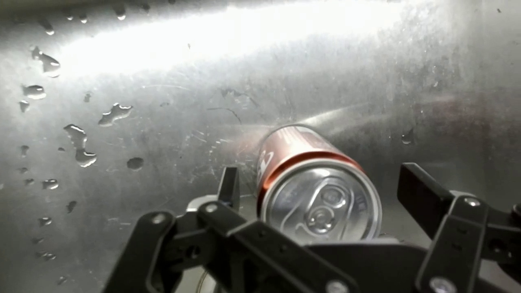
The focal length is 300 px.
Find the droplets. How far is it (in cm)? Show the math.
Location: (36, 92)
Endpoints: (23, 92), (44, 92)
Apparent size = 44 - 23 = 21 px
Physical size ~ 1.4 cm
Distance from the camera = focal length * physical size / apparent size = 300 * 1.4 / 21 = 20.0 cm
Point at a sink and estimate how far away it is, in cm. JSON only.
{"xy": [244, 36], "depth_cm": 20.6}
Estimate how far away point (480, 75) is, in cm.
21.4
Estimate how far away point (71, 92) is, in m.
0.205
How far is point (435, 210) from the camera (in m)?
0.128
